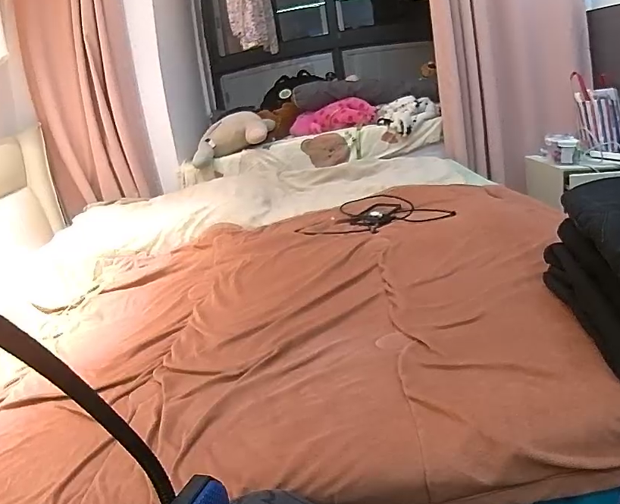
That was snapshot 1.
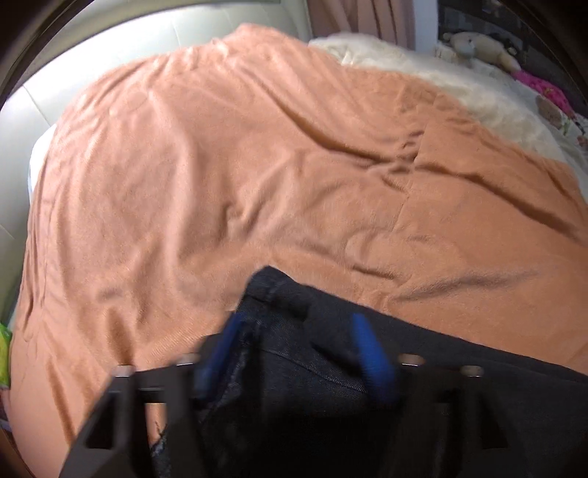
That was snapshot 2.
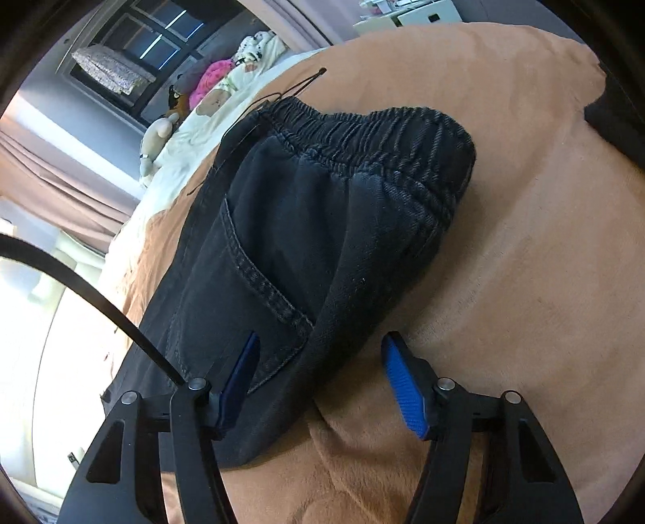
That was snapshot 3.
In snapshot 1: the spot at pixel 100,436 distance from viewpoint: 43.6 cm
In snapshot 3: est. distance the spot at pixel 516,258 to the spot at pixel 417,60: 24.1 cm
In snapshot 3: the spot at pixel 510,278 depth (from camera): 8.8 cm
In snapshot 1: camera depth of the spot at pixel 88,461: 40.3 cm
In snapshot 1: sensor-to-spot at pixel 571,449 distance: 31.3 cm
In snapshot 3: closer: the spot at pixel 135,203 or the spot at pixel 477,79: the spot at pixel 477,79
